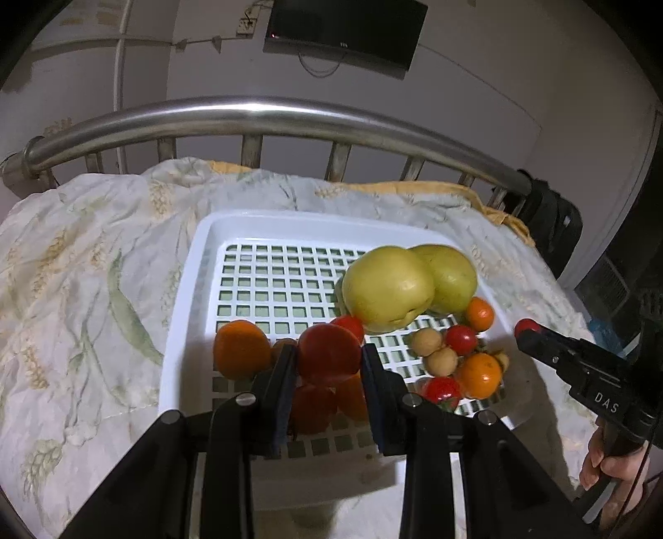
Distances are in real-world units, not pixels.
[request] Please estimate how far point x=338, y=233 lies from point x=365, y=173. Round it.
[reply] 1.28 metres
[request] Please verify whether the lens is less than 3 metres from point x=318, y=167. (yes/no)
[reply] yes
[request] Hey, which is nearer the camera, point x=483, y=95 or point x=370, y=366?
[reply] point x=370, y=366
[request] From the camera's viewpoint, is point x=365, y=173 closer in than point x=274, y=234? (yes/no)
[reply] no
